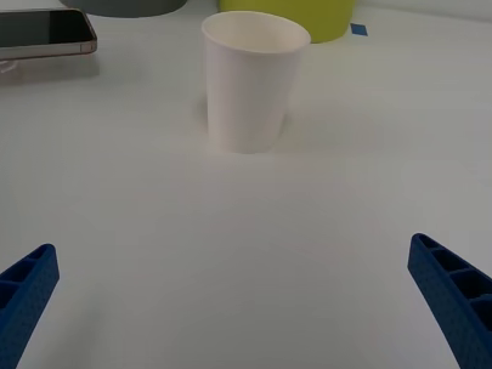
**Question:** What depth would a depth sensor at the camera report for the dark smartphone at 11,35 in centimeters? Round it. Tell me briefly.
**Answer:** It's 37 cm away.

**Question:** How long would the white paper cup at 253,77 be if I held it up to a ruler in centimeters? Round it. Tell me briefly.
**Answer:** Probably 10 cm.

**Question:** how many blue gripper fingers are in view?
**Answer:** two

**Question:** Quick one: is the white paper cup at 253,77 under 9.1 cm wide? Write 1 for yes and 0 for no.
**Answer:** 1

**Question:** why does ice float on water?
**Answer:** Ice floats because it's less dense than liquid water.

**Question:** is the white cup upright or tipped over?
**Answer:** upright

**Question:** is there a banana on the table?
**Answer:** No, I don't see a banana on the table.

